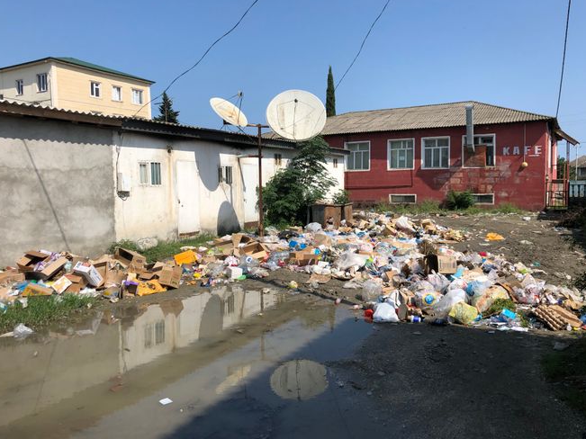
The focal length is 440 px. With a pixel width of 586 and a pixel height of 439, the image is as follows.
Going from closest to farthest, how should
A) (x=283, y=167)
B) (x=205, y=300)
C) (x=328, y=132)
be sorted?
(x=205, y=300) → (x=283, y=167) → (x=328, y=132)

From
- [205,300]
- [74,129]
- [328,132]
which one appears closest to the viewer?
[205,300]

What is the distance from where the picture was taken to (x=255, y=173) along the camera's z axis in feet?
47.3

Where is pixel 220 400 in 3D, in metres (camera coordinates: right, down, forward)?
(-0.63, 1.57, 3.82)

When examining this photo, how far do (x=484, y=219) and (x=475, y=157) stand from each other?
14.9 ft

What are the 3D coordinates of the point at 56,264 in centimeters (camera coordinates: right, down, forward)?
(-413, 78, 769)

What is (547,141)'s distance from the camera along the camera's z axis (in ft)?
62.6

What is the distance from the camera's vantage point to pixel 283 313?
6.66 m

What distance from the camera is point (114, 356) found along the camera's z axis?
497 cm

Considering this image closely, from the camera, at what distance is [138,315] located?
660 cm

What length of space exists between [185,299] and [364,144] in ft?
56.1

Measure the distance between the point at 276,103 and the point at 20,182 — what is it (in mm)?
7116

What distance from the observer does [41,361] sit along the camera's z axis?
483cm

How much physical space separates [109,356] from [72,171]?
212 inches

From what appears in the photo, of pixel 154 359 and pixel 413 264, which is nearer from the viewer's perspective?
pixel 154 359

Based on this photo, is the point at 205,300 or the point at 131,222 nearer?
the point at 205,300

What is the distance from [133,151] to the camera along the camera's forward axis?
33.8 ft

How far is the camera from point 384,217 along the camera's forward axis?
15.2 metres

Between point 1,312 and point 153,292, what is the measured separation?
2.31m

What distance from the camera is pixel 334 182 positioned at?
15.9 meters

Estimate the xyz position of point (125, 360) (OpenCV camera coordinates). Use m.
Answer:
(-1.84, 1.55, 4.86)

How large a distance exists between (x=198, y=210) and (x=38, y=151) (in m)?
4.44
